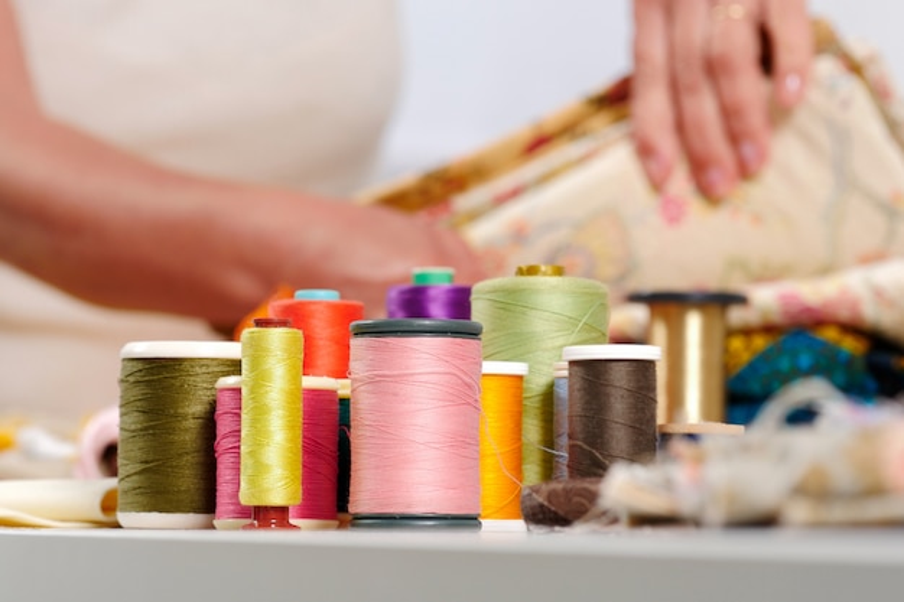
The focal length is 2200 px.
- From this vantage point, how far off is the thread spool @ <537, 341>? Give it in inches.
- Measured from the camera, the thread spool @ <537, 341> is 30.2 in away.
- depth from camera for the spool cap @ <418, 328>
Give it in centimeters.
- The spool cap @ <418, 328> is at a depth of 69.9 cm.
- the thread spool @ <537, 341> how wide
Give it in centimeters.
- The breadth of the thread spool @ <537, 341> is about 4.1 cm.
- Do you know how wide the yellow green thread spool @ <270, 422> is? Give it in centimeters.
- Side to side, the width of the yellow green thread spool @ <270, 422> is about 1.9 cm.
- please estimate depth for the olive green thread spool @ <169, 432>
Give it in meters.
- The olive green thread spool @ <169, 432> lies at roughly 0.747 m from the camera.
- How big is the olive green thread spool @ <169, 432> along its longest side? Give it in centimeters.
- The actual length of the olive green thread spool @ <169, 432> is close to 6.4 cm.
